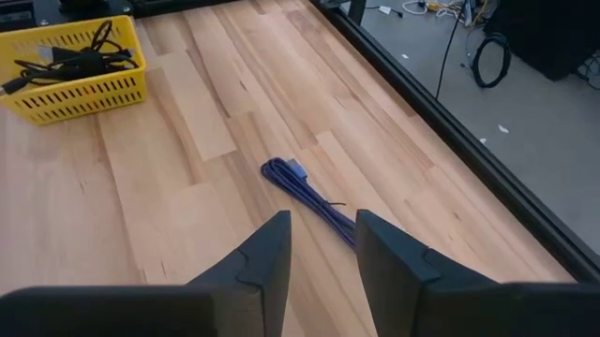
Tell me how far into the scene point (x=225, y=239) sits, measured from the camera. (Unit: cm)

30 cm

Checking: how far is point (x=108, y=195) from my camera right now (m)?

0.31 m

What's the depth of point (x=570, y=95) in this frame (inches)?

73 in

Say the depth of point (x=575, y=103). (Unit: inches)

71 in

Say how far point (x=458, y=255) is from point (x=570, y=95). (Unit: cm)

221 cm

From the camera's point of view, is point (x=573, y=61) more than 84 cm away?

yes

